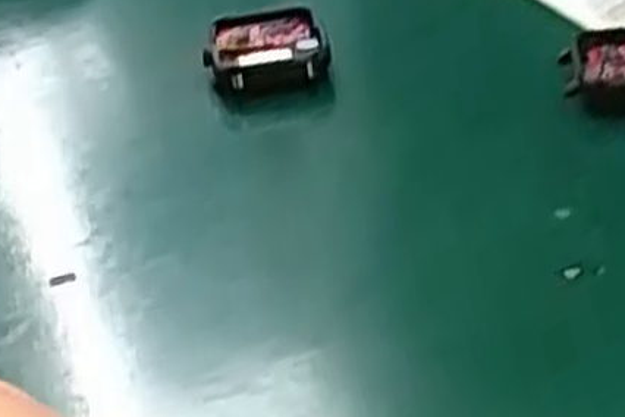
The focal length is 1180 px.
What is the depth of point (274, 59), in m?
0.367
